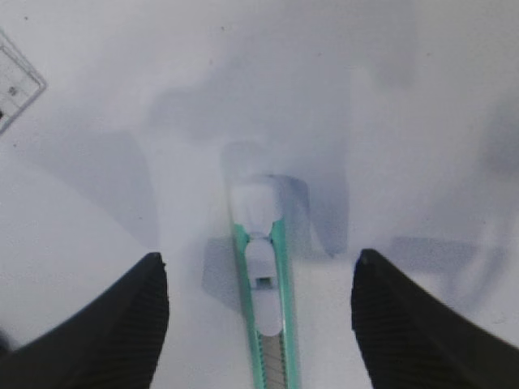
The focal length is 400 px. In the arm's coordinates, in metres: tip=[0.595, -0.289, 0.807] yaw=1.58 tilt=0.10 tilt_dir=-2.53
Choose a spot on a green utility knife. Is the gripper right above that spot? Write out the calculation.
Green utility knife: at (263, 283)
Going straight down, the gripper lands at: (256, 262)
Offset right in the picture ≈ 0.003 m
Offset up in the picture ≈ -0.008 m
Picture right, in the arm's axes = (cos(yaw), sin(yaw)) = (cos(1.58), sin(1.58)) = (-0.009, 1.000)
Picture up, in the arm's axes = (-sin(yaw), cos(yaw)) = (-1.000, -0.009)
Move = offset right × picture right + offset up × picture up = 0.003 × (-0.009, 1.000) + (-0.008) × (-1.000, -0.009) = (0.008, 0.003) m
Goal = tip + move = (0.595, -0.289) + (0.008, 0.003) = (0.603, -0.286) m
Distance to move = √(0.008² + 0.003²) = 0.009 m
Lined up (within 0.02 m)? 0.009 < 0.02, so yes
